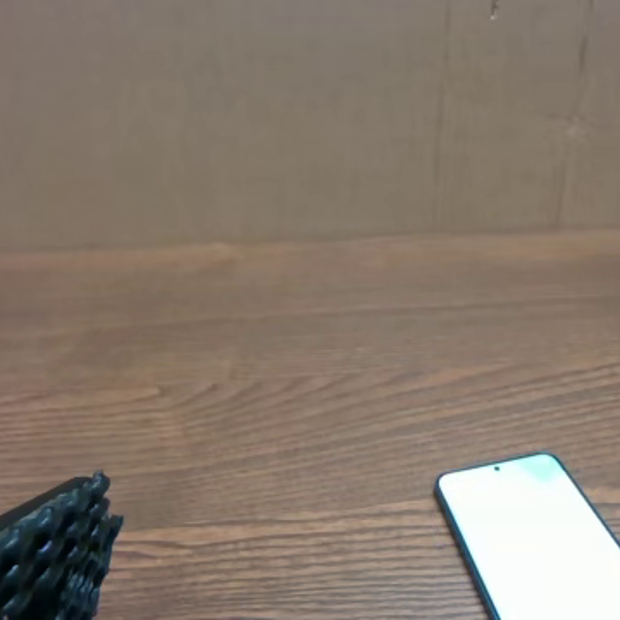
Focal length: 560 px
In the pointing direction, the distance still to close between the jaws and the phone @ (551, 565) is 115 millimeters.
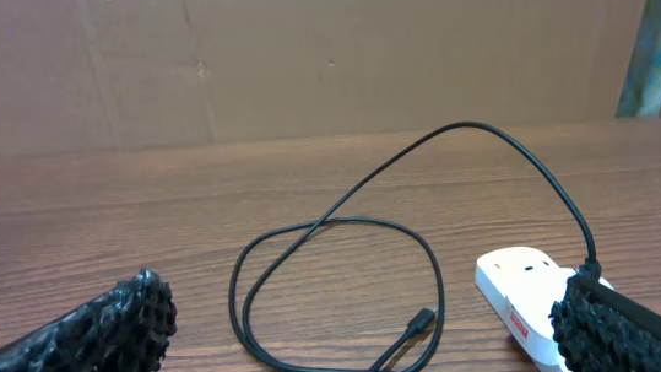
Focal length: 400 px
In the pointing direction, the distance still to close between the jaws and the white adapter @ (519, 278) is 174 millimeters.
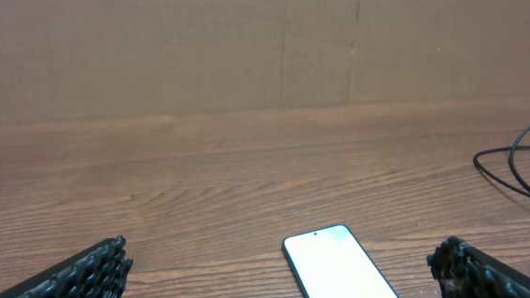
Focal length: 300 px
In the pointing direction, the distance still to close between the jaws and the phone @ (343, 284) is 118 millimeters.
